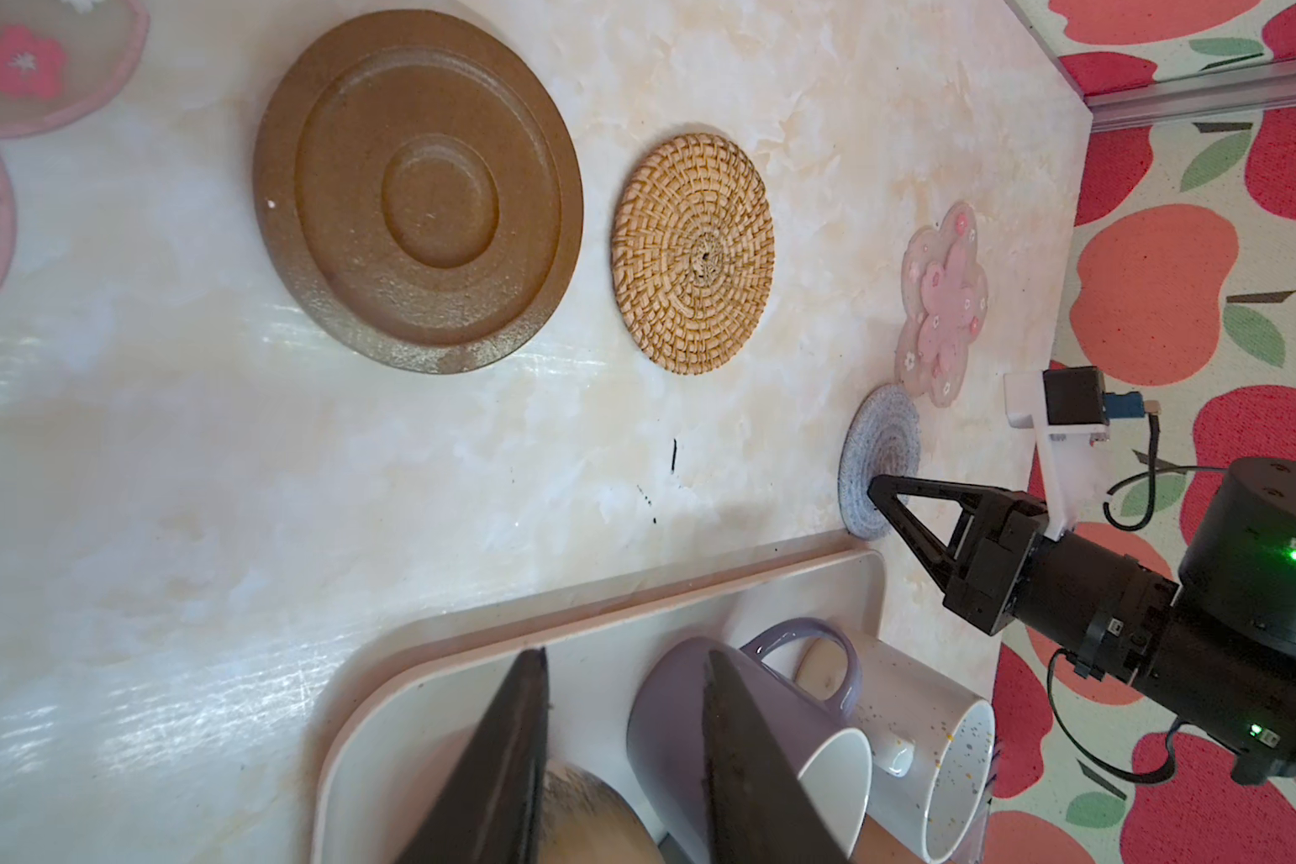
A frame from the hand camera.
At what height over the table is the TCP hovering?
13.4cm
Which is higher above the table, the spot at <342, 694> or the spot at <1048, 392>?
the spot at <1048, 392>
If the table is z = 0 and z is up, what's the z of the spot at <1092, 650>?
14.2cm
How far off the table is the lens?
20.1cm
